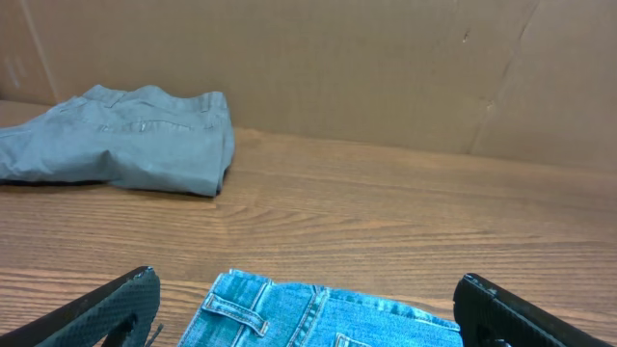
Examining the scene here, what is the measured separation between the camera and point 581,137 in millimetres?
631

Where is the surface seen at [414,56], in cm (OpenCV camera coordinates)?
(17.9, -20.4, 53.8)

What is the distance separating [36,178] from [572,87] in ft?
2.780

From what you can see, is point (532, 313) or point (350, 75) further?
point (350, 75)

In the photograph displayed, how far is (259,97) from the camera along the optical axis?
1.884ft

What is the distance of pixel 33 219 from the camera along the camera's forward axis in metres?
0.329

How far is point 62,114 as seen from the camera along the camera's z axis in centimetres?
45.0

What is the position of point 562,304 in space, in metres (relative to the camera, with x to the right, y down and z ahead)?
(0.264, 0.135, 0.323)

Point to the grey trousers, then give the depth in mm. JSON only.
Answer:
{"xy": [125, 145], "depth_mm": 394}

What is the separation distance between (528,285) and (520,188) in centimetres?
25.7

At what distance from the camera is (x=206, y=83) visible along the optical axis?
559mm

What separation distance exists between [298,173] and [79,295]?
303 millimetres

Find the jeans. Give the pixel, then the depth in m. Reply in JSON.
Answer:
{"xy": [289, 314], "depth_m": 0.268}

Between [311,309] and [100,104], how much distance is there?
18.23 inches

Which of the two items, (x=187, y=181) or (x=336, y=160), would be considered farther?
(x=336, y=160)

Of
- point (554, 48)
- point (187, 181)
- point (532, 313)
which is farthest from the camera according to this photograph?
point (554, 48)

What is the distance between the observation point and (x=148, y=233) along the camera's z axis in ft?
1.092

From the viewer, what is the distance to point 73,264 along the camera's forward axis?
0.939 feet

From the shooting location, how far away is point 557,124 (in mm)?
615
